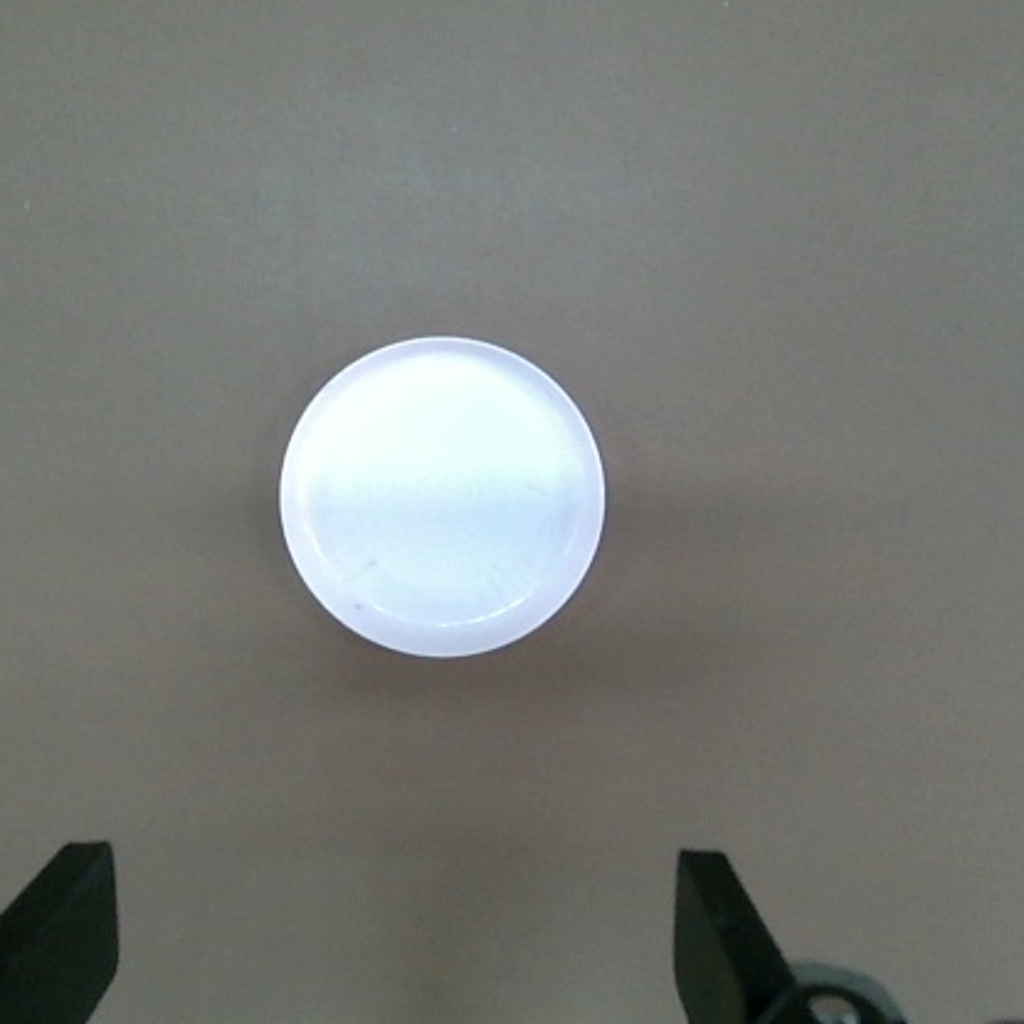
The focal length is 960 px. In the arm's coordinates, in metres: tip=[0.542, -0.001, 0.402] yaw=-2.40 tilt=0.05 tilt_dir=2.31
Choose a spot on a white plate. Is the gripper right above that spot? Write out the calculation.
White plate: at (442, 477)
Going straight down, the gripper lands at: (442, 513)
Error right in the picture ≈ 0.000 m
Error up in the picture ≈ 0.021 m
Picture right, in the arm's axes = (cos(yaw), sin(yaw)) = (cos(-2.40), sin(-2.40)) = (-0.737, -0.675)
Picture up, in the arm's axes = (-sin(yaw), cos(yaw)) = (0.675, -0.737)
Move = error right × picture right + error up × picture up = 0.000 × (-0.737, -0.675) + 0.021 × (0.675, -0.737) = (0.014, -0.015) m
Target = tip + move = (0.542, -0.001) + (0.014, -0.015) = (0.556, -0.016) m
Length of the move = √(0.014² + (-0.015)²) = 0.021 m
Lined up (within 0.02 m)? 0.021 ≥ 0.02, so no
